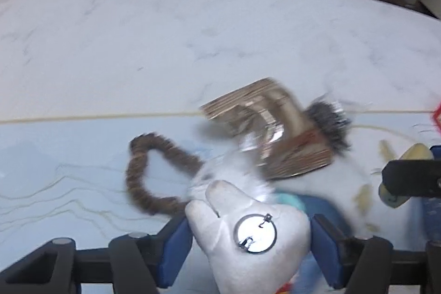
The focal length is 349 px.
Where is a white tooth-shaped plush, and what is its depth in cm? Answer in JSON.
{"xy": [249, 239], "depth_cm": 12.3}
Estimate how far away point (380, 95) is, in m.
0.374
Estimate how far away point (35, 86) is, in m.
0.263
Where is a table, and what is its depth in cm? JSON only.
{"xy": [121, 41], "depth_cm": 32.7}
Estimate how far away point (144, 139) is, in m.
0.248
